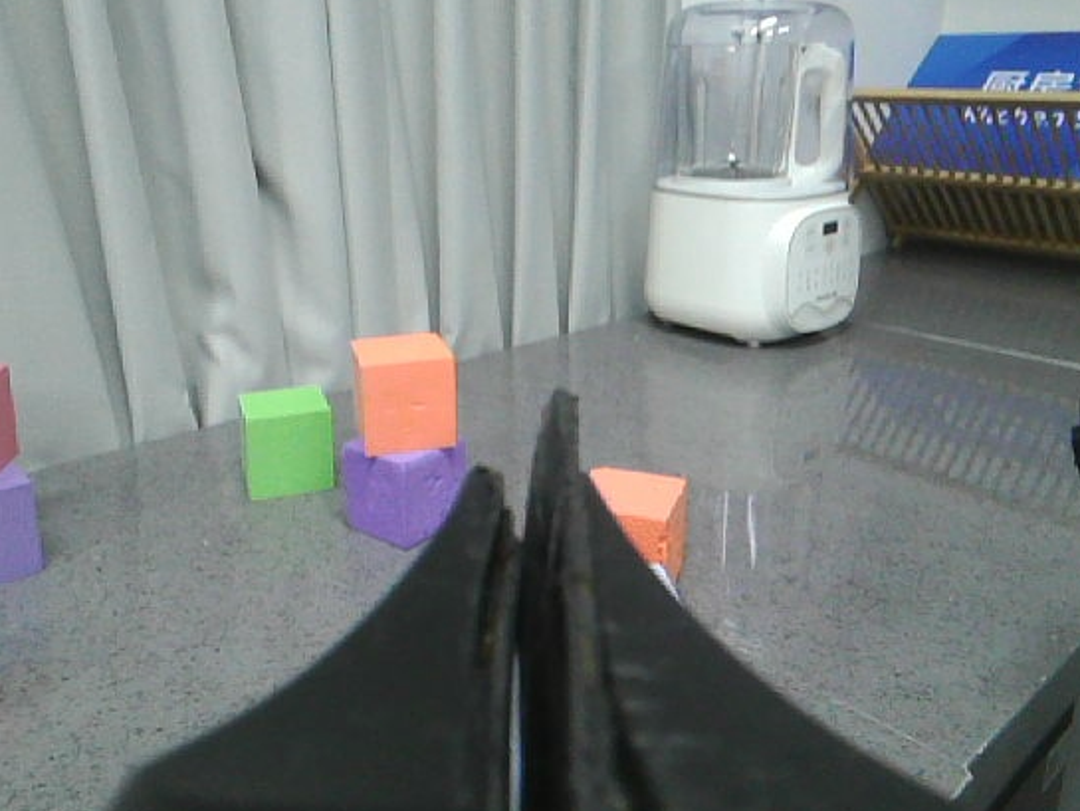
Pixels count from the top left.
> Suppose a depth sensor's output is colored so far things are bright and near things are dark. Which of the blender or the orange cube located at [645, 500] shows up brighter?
the blender
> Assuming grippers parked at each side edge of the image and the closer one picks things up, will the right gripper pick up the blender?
yes
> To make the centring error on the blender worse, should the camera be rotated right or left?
left
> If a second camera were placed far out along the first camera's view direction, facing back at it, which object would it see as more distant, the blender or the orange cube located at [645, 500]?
the orange cube
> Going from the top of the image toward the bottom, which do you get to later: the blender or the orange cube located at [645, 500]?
the orange cube
